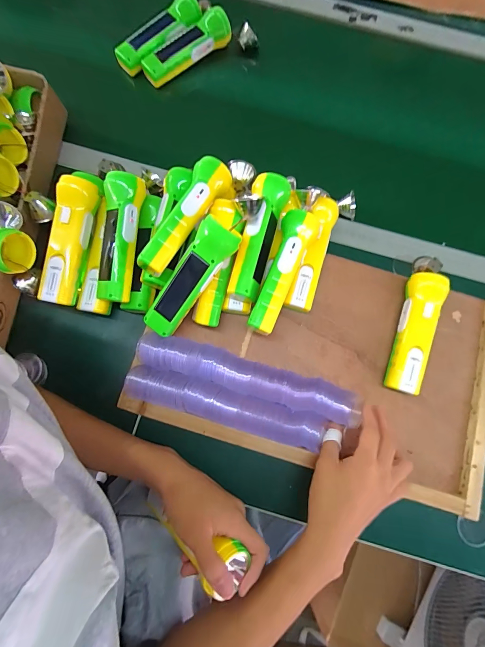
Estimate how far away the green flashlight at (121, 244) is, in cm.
41.7
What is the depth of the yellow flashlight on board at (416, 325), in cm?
44.1
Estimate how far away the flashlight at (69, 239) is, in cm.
42.5
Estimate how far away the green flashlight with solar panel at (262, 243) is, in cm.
41.5
